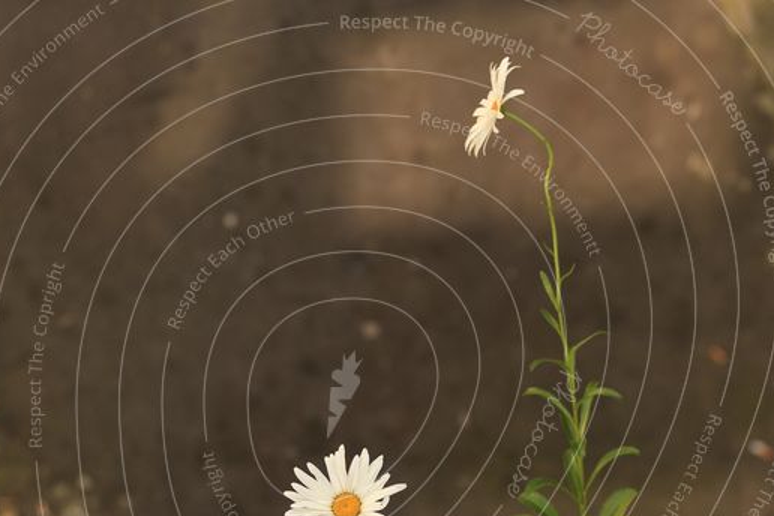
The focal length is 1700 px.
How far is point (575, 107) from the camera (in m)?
1.087
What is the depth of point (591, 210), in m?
1.085
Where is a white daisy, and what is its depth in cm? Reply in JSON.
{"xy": [342, 501], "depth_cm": 77.7}
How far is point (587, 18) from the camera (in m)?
1.071
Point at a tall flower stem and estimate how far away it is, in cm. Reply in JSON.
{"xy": [567, 368], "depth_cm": 77.8}
